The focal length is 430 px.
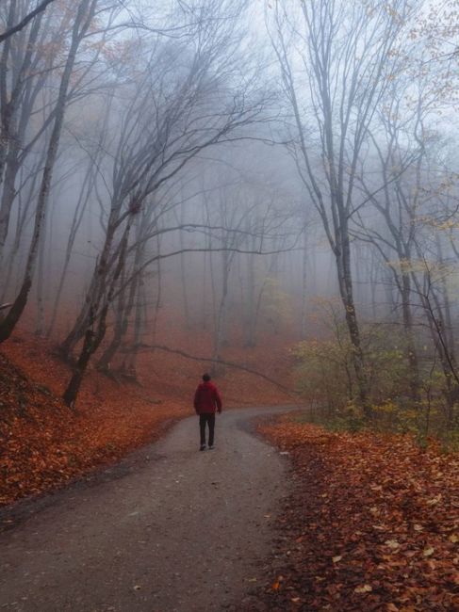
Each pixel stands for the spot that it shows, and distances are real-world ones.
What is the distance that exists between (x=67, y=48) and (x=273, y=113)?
19.7 ft

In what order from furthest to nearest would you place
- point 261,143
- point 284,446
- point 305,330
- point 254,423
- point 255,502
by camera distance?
point 305,330
point 261,143
point 254,423
point 284,446
point 255,502

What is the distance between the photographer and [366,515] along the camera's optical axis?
445cm

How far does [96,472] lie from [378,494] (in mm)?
4486

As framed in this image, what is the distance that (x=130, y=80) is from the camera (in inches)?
523

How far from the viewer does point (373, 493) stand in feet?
16.5

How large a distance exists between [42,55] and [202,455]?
11.2m

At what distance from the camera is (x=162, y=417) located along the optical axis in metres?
15.6

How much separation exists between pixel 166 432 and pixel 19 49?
11443 millimetres

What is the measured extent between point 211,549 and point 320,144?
1243cm

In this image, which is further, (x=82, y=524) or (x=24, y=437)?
(x=24, y=437)

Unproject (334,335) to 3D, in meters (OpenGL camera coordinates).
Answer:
(3.40, -0.97, -13.90)

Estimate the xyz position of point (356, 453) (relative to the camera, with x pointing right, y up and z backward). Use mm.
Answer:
(2197, -2547, -7379)

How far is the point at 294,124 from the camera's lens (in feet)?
45.6

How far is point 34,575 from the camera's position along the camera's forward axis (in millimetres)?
3492

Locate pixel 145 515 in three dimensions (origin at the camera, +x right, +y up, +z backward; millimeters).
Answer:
(-978, -2446, -4984)

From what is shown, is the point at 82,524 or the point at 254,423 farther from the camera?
the point at 254,423

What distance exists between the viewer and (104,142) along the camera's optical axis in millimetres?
17906

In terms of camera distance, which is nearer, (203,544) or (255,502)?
(203,544)

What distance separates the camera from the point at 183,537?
4.38 m

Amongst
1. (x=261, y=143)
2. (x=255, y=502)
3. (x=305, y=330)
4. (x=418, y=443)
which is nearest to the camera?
(x=255, y=502)

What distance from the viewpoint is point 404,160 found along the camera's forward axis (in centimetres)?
1650

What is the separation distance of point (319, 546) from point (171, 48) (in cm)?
1286
